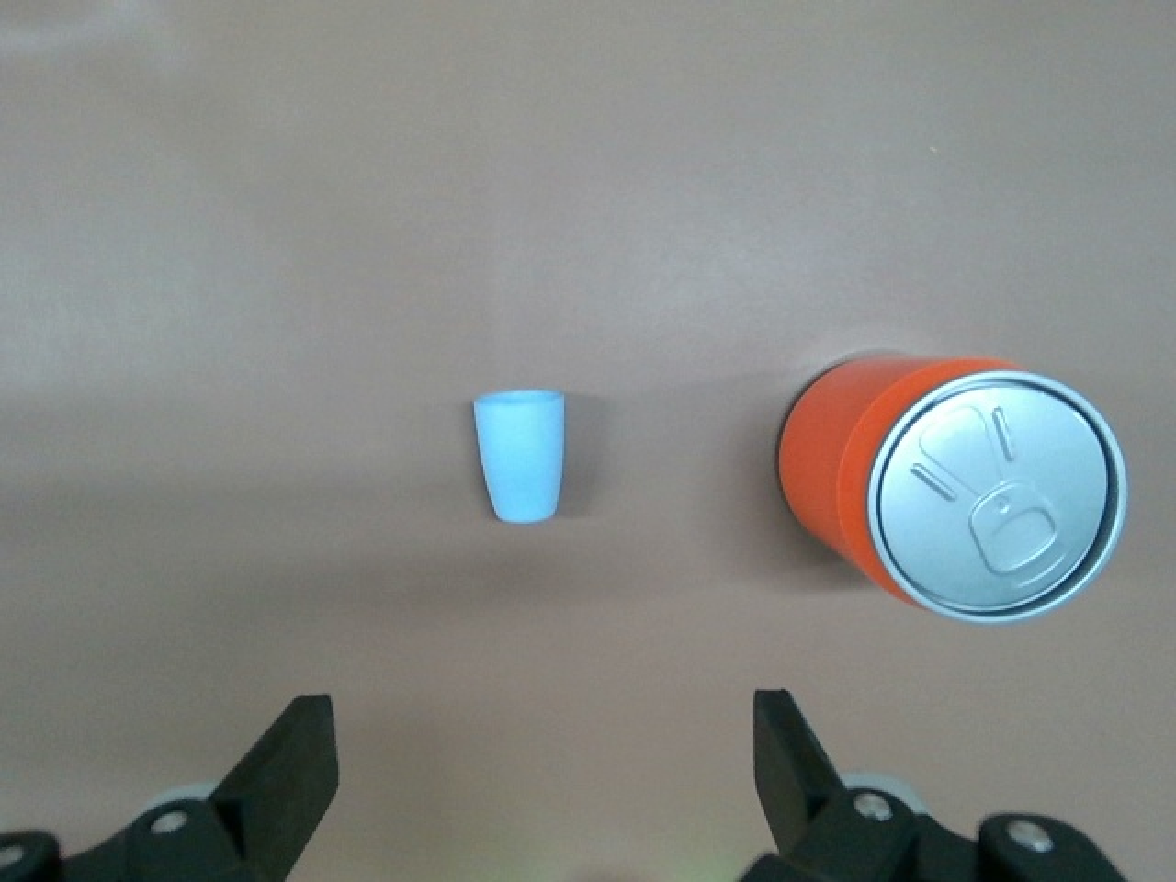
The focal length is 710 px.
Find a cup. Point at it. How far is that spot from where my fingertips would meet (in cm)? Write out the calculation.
Where the fingertips would meet: at (545, 702), depth ≈ 16.4 cm
Cup: at (520, 421), depth ≈ 58.4 cm
Ahead = object depth - fingertip depth = 58.4 - 16.4 = 42.0 cm
Right of the fingertips ≈ -4.8 cm
Down from the fingertips ≈ -7.8 cm
Total distance = √(ahead² + right² + down²) = √(42.0² + (-4.8)² + (-7.8)²) = 43.0 cm
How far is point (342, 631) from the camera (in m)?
0.681
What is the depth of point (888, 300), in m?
0.629
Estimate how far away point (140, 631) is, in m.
0.684
